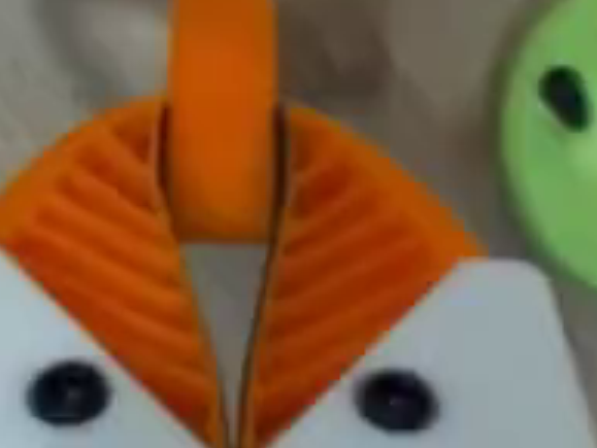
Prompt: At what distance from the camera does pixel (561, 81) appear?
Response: 27.2 cm

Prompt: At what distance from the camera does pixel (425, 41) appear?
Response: 29.1 cm

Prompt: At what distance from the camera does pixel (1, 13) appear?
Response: 29.1 cm

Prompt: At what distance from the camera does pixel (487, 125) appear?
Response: 29.5 cm

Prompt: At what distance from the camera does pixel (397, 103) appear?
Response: 29.5 cm

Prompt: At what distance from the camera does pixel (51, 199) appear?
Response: 17.2 cm

